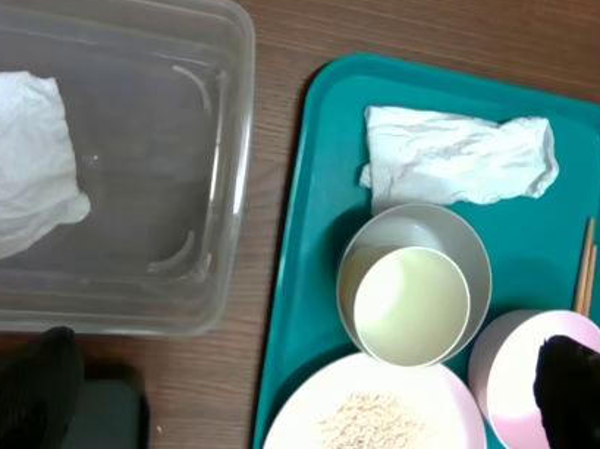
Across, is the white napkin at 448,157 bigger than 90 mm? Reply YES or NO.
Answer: NO.
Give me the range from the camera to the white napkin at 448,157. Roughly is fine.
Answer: The white napkin at 448,157 sits 0.39 m from the camera.
